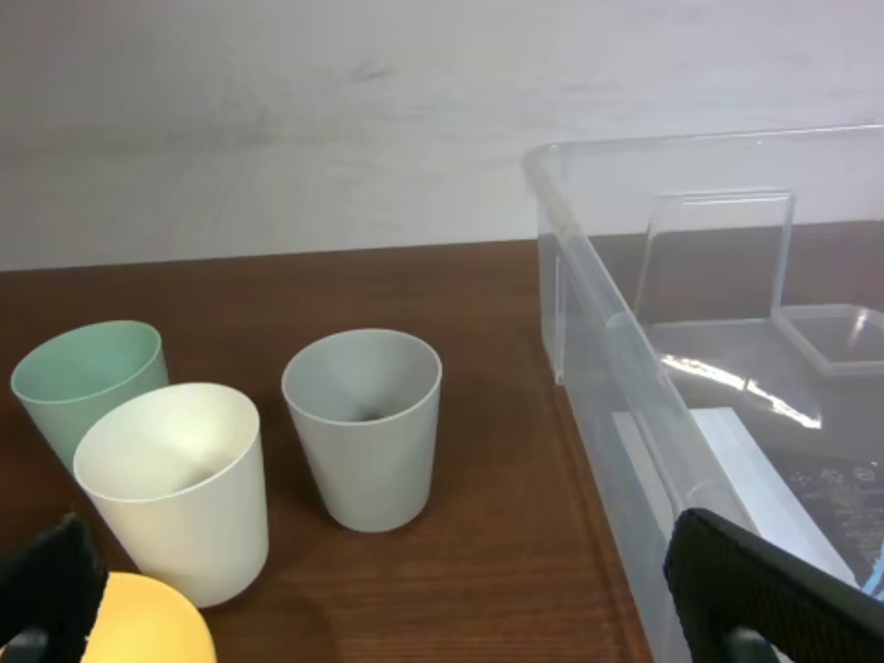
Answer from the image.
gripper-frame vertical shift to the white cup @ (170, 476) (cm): down: 12.6
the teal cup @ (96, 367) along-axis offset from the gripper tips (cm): 23.8
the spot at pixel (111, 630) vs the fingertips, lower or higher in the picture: lower
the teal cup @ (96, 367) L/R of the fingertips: left
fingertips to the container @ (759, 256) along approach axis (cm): 33.6
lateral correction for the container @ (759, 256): right
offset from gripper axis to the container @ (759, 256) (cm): right: 26.4 / down: 6.6
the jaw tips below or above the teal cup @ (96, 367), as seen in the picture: below
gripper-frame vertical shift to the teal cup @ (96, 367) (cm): down: 10.2
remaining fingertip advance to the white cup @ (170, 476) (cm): 16.8
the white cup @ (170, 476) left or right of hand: left
